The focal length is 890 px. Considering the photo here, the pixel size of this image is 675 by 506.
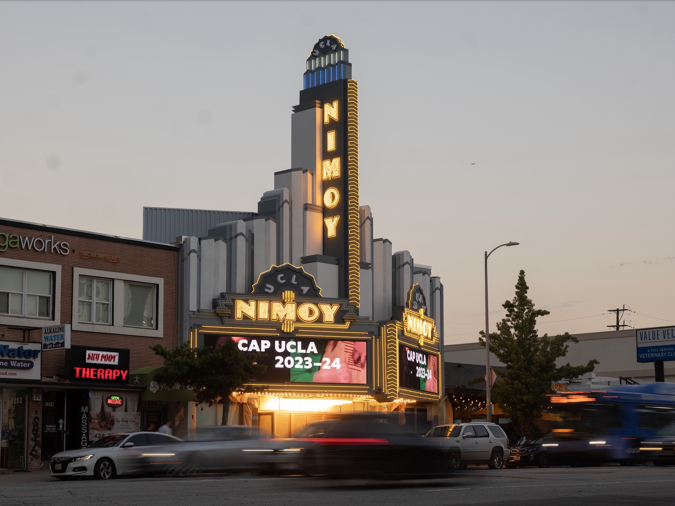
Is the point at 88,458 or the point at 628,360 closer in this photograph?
the point at 88,458

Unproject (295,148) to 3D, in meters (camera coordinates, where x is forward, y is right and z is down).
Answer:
(46.03, -2.16, -5.38)

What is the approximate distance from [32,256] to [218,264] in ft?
29.5

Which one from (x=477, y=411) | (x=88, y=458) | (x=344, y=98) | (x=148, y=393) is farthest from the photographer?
(x=477, y=411)

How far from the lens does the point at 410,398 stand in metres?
46.5

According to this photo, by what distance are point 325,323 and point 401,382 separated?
5647 millimetres

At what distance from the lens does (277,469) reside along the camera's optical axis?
23.5 meters

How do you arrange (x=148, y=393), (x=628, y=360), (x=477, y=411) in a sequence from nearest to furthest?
(x=148, y=393) → (x=477, y=411) → (x=628, y=360)

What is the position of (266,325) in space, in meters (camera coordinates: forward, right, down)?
(41.18, -3.28, 3.36)

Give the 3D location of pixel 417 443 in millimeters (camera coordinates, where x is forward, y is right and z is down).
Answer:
(18248, 1641, 3901)

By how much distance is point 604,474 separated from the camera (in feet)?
71.6

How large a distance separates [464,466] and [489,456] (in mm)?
1097

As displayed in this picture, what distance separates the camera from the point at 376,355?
43.8 meters

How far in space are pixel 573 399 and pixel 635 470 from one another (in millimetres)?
6814

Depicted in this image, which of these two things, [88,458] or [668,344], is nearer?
[88,458]

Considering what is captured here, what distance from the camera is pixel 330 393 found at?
4255cm

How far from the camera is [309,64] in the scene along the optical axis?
4798 cm

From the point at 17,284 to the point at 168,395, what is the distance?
24.1ft

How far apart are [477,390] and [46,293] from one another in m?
29.2

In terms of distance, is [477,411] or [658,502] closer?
[658,502]

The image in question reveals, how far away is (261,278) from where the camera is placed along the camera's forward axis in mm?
41780

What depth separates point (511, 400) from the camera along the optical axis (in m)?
46.3

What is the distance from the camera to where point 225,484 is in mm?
18323
